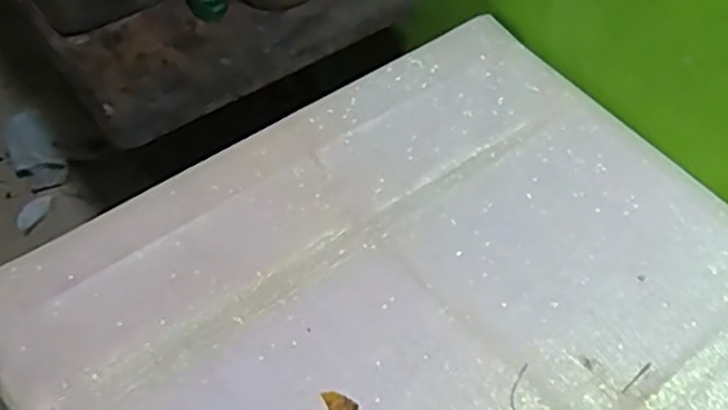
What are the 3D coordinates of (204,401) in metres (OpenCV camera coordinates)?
(-0.125, 0.155, 0.578)

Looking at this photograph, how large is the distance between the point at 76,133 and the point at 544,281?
1203mm

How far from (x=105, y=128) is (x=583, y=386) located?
0.534 m

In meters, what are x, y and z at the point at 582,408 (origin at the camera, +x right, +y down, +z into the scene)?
(0.173, 0.160, 0.557)

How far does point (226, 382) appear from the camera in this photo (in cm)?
58.8

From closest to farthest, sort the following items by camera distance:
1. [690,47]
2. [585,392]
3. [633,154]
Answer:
1. [585,392]
2. [690,47]
3. [633,154]

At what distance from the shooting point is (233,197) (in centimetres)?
68.1

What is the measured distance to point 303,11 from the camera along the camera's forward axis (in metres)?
0.837

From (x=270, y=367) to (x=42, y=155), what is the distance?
3.739 ft

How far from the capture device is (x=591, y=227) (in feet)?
2.155

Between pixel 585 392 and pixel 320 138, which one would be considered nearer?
pixel 585 392

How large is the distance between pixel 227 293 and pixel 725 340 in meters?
0.424

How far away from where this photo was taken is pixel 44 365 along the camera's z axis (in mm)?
598

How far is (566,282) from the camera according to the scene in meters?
0.625

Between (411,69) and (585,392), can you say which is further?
(411,69)

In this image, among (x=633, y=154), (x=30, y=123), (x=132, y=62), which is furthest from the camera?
(x=30, y=123)

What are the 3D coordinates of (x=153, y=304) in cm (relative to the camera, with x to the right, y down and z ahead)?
(-17.9, 8.5, 62.7)

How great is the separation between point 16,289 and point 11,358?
6.3 cm

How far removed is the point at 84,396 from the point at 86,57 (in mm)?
404

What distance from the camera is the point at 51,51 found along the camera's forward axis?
0.808m

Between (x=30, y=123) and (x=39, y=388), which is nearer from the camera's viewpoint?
(x=39, y=388)

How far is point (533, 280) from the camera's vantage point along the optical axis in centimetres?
62.7

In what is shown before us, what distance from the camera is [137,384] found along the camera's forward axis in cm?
58.9
